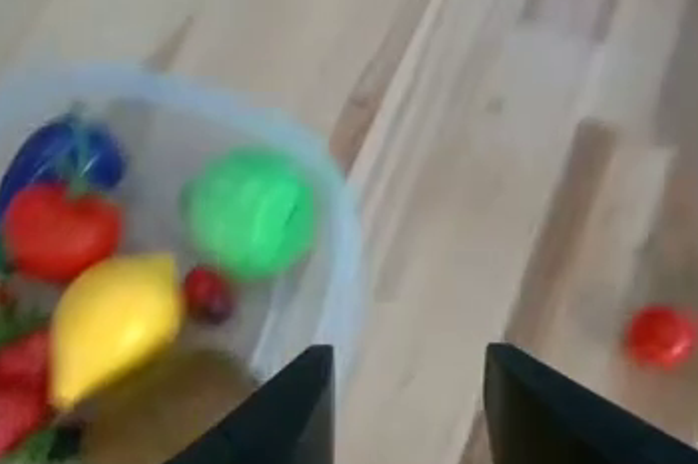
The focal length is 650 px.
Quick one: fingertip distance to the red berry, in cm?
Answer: 18.5
